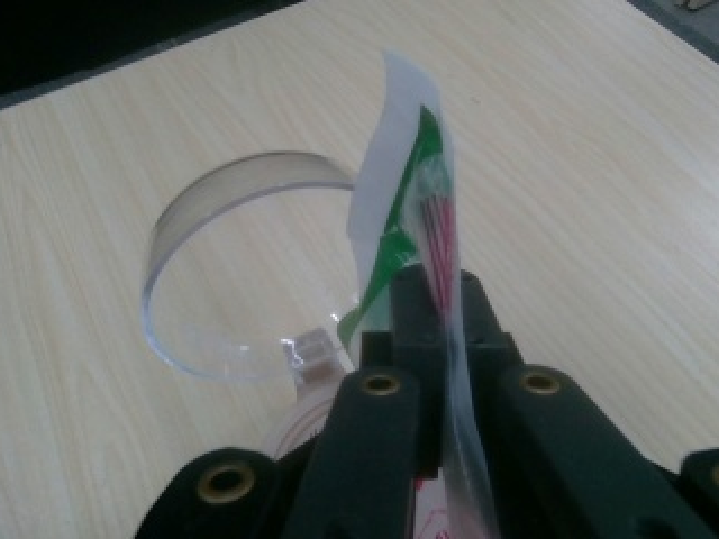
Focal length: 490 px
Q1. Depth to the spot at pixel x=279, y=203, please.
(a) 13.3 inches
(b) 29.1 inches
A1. (a)

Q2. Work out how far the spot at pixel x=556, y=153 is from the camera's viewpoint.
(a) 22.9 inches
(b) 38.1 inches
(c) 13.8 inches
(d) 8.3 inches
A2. (c)

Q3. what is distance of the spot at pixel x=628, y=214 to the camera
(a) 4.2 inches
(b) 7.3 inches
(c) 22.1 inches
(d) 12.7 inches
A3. (d)

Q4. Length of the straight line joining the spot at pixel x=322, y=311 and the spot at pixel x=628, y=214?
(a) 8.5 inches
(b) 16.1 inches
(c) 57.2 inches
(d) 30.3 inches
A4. (a)

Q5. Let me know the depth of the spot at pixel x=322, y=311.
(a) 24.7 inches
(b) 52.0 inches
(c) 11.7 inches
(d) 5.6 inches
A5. (c)

